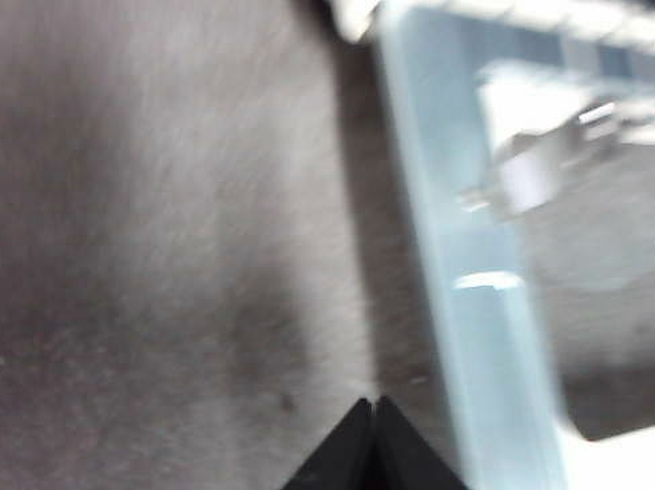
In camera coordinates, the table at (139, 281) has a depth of 16 centimetres.
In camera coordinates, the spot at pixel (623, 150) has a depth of 26 centimetres.
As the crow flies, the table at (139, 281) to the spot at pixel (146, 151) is 4 centimetres.
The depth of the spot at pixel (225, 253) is 17 centimetres.
